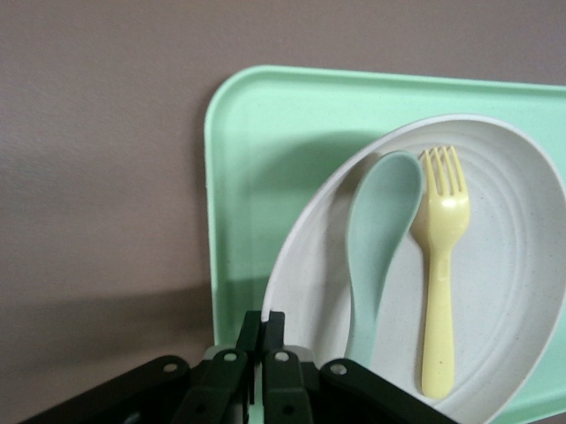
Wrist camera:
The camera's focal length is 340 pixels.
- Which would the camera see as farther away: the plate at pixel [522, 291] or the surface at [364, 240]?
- the plate at pixel [522, 291]
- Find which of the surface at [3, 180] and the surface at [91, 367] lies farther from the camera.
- the surface at [91, 367]
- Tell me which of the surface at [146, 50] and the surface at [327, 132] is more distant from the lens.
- the surface at [327, 132]
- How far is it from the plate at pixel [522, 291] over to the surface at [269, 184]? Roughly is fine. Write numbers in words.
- one hundred fifty-nine millimetres
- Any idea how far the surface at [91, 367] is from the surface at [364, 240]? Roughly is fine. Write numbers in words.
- one hundred fifty-nine millimetres
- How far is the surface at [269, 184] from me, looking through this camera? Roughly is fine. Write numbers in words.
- one hundred ninety millimetres
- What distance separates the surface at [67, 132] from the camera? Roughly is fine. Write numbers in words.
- one hundred sixty-two millimetres
